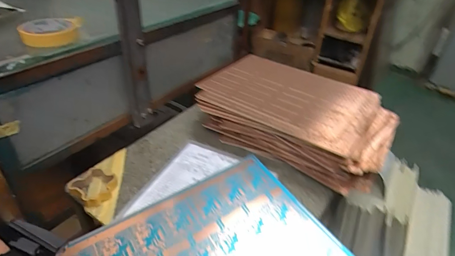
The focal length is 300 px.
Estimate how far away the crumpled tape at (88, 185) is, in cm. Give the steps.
Edges: (74, 199), (114, 174)
Real size ≈ 8.7 cm
Apparent size = sqrt((114 - 74)^2 + (199 - 174)^2) = 47 px
Depth = focal length * real size / apparent size = 300 * 8.7 / 47 = 55.5 cm
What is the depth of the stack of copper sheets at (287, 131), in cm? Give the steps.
Edges: (197, 82), (383, 163)
Real size ≈ 47.3 cm
Apparent size = sqrt((383 - 197)^2 + (163 - 82)^2) = 203 px
Depth = focal length * real size / apparent size = 300 * 47.3 / 203 = 69.9 cm
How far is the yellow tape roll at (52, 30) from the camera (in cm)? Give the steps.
Edges: (16, 28), (81, 25)
Real size ≈ 11.1 cm
Apparent size = sqrt((81 - 16)^2 + (28 - 25)^2) = 65 px
Depth = focal length * real size / apparent size = 300 * 11.1 / 65 = 51.2 cm
